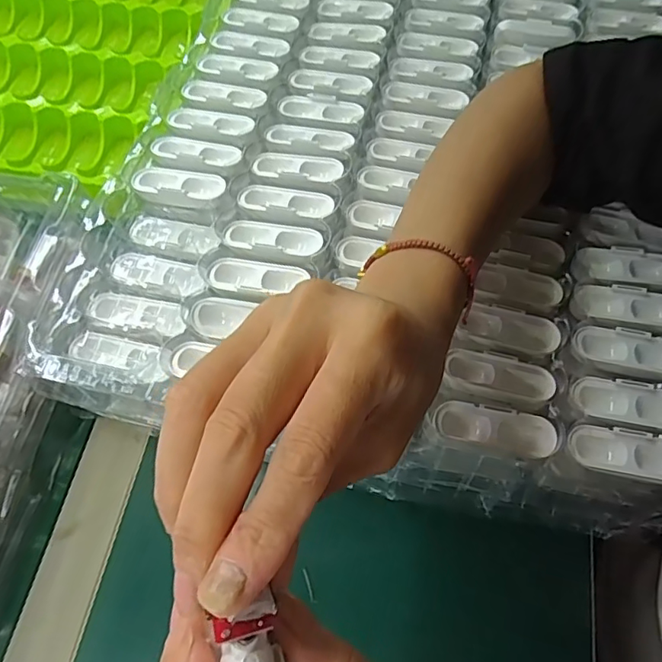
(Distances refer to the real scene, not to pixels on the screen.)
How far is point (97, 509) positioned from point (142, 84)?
0.396 metres

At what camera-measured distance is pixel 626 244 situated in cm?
33.5

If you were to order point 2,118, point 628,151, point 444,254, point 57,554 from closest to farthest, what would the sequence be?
1. point 444,254
2. point 628,151
3. point 57,554
4. point 2,118

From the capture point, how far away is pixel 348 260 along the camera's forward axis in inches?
13.25

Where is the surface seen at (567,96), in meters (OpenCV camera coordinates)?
(0.134, -0.133, 0.291)

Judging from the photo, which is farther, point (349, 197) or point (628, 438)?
point (349, 197)

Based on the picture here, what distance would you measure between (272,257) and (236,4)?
272mm

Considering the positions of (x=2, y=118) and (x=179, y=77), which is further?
(x=2, y=118)

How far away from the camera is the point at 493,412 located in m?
0.282

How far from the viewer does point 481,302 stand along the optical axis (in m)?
0.319

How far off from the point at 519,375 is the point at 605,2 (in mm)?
358

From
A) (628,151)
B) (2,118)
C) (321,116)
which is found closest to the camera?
(628,151)

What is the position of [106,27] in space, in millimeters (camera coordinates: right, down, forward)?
(-229, -311, 562)

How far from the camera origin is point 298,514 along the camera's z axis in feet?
0.458

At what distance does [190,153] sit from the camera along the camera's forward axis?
1.289 feet

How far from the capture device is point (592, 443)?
0.280m

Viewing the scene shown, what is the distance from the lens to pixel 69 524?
1.129 ft

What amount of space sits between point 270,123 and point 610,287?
0.267 metres

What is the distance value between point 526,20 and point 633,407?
0.333 m

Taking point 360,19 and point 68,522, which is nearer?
point 68,522

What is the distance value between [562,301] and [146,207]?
0.286m

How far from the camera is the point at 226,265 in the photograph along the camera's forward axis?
0.343m

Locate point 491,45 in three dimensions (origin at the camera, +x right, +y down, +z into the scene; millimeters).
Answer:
(132, -233, 423)
